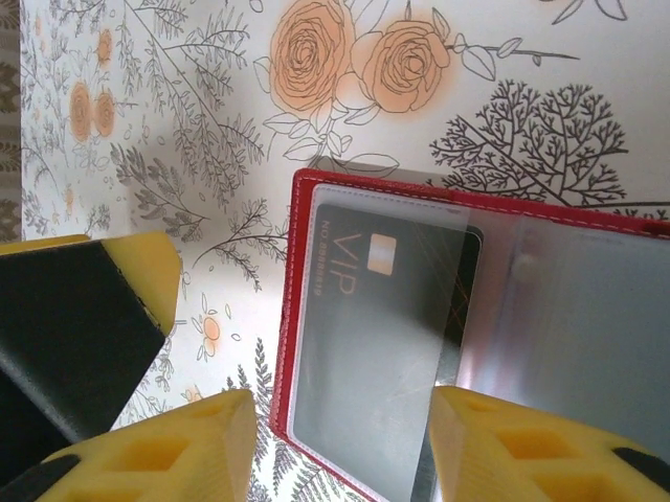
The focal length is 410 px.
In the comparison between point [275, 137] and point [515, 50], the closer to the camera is point [515, 50].
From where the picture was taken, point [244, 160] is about 170 mm away.
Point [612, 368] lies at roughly 89 mm from the camera.
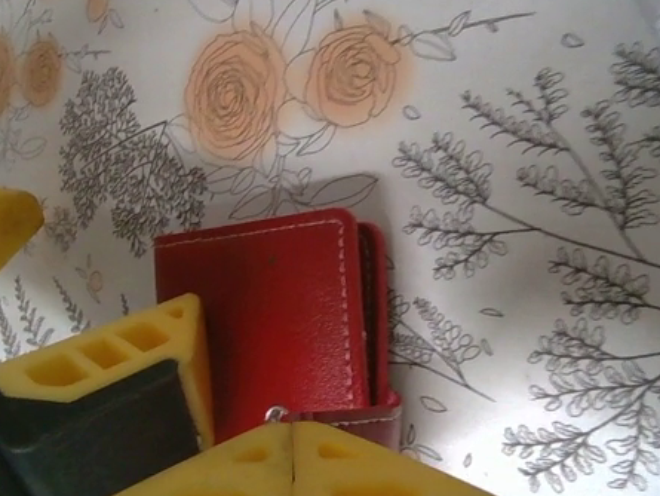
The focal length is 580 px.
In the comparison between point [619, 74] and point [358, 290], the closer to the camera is point [619, 74].
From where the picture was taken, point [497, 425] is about 135 mm away.
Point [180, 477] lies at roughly 72 mm from the camera.
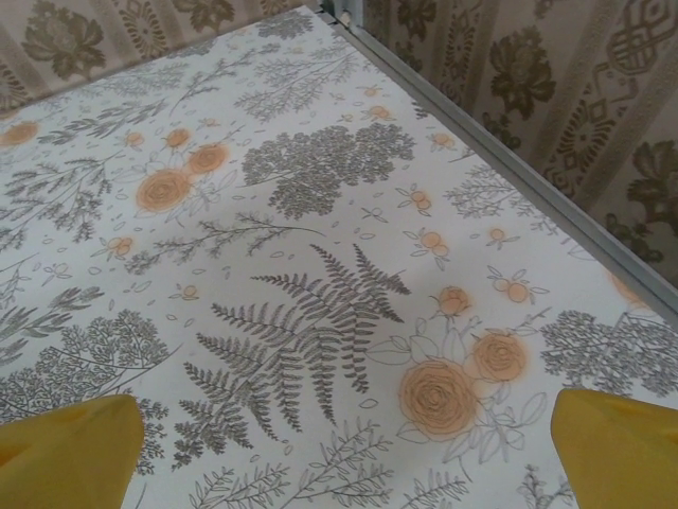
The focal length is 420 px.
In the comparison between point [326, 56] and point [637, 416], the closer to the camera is point [637, 416].
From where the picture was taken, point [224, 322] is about 245 mm away.
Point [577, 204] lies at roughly 327 mm from the camera.
